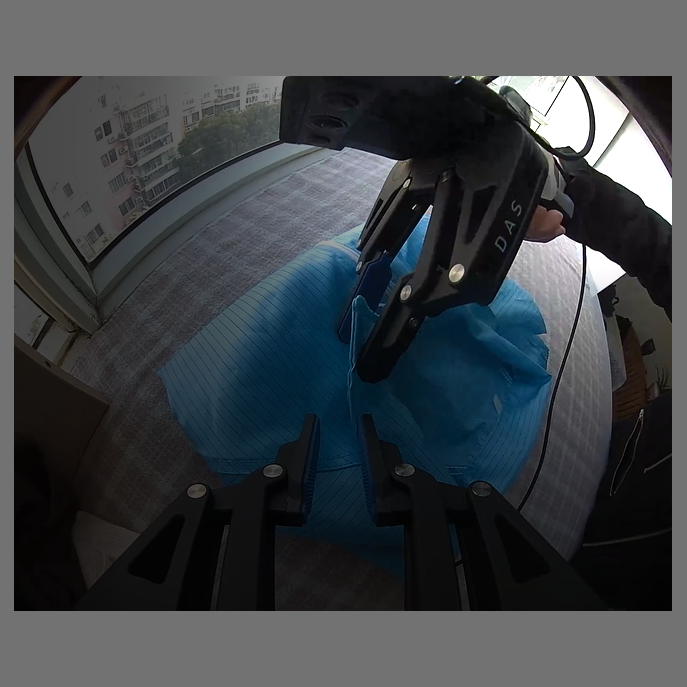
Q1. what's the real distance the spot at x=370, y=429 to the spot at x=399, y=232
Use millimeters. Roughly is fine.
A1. Approx. 100 mm

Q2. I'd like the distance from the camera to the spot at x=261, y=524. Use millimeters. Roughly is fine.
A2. Approx. 49 mm

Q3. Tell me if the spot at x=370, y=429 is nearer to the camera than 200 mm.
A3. Yes

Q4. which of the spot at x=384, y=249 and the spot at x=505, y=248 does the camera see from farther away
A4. The spot at x=384, y=249

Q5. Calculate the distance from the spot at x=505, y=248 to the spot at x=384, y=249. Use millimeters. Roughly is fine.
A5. Approx. 68 mm

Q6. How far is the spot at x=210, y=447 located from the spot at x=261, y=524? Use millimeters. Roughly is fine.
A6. Approx. 82 mm

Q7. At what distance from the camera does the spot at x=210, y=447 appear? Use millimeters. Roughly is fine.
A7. Approx. 114 mm

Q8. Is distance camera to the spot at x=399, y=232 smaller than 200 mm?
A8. Yes

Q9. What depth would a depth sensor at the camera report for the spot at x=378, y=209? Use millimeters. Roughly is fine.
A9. Approx. 126 mm

